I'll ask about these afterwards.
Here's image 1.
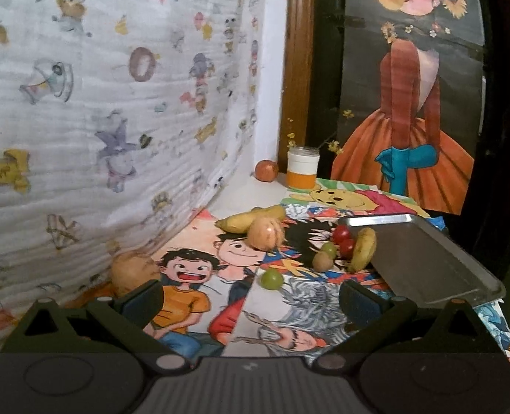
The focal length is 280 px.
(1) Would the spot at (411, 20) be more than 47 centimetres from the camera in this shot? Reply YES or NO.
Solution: YES
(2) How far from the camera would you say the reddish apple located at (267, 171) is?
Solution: 74.0 centimetres
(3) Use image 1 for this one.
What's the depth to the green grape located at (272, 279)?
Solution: 30.6 centimetres
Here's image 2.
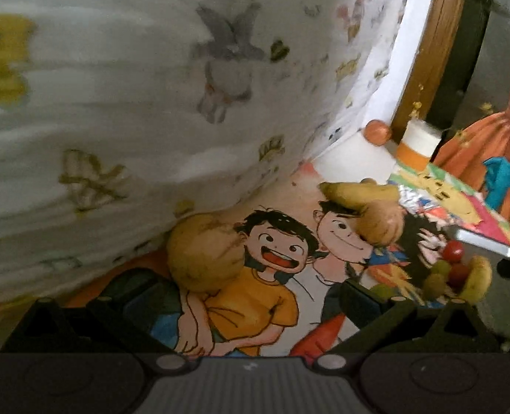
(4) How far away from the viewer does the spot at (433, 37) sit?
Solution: 45.0 centimetres
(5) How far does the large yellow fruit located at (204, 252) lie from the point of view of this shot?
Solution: 15.9 centimetres
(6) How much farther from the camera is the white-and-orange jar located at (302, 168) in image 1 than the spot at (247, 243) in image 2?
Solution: 45.1 centimetres
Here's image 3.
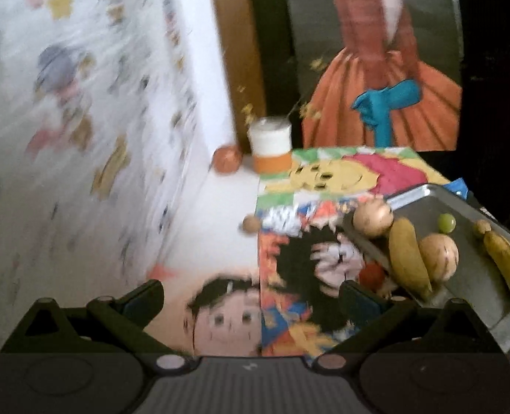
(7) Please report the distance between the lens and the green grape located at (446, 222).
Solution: 30.1 centimetres
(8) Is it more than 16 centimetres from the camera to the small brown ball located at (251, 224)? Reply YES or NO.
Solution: YES
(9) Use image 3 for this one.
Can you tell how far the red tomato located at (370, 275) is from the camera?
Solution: 25.4 centimetres
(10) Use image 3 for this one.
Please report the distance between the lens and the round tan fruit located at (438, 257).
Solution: 23.2 centimetres
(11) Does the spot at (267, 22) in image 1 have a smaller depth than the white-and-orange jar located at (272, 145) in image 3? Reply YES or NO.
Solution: NO
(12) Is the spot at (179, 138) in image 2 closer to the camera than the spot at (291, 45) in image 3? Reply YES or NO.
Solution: YES
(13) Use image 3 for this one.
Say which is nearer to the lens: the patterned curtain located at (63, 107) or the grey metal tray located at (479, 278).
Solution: the patterned curtain
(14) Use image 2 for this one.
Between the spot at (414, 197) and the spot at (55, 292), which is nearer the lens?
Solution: the spot at (55, 292)
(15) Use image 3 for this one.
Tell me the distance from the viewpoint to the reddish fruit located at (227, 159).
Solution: 56.3 centimetres
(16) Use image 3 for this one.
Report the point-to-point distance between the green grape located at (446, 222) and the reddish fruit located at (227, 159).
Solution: 42.6 centimetres
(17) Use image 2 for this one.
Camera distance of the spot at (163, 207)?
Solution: 14.5 centimetres
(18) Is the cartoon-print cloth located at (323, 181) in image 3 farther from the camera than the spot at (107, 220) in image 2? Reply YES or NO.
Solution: YES
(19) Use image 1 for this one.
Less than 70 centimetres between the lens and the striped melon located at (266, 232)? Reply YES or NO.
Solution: YES
